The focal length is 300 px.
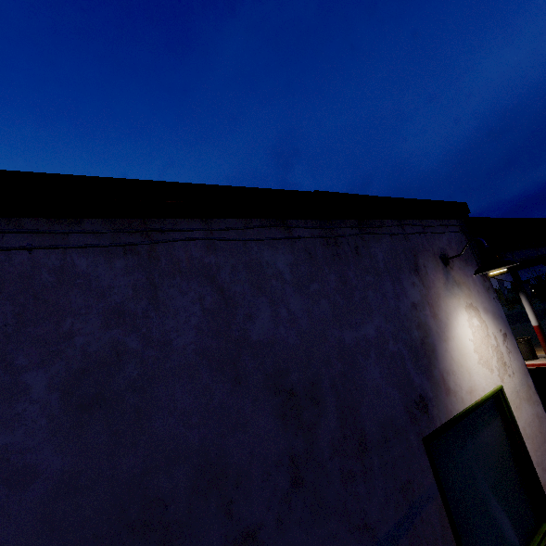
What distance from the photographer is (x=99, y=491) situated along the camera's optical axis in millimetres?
1533

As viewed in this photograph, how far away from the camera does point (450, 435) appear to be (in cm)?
311

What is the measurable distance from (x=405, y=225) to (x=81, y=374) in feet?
12.1

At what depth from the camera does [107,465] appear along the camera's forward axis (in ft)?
5.18

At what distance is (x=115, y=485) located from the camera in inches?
61.9

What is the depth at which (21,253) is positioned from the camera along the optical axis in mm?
1670

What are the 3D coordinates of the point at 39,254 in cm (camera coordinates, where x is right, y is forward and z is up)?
(-137, 171, 11)

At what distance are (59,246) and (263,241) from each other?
57.4 inches

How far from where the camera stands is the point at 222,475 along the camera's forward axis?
1852mm

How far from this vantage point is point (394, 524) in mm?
2378

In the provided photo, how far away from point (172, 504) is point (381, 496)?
1.67 metres

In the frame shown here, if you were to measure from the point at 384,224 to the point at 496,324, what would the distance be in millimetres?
2281

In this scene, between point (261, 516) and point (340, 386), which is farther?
point (340, 386)

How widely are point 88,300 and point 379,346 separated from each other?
98.0 inches

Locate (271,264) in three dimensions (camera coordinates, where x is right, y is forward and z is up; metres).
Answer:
(-0.02, 2.54, 0.07)

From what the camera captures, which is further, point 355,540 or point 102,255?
point 355,540

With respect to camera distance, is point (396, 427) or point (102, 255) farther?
point (396, 427)

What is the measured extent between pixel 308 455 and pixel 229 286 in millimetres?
1371

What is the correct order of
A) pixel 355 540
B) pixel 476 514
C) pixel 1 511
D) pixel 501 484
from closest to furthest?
pixel 1 511 < pixel 355 540 < pixel 476 514 < pixel 501 484

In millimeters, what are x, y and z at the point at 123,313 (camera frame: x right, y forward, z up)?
(-939, 1845, -256)

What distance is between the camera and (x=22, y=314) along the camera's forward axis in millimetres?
1590

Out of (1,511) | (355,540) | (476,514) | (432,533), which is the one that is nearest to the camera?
(1,511)

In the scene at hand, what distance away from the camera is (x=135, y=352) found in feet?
5.95
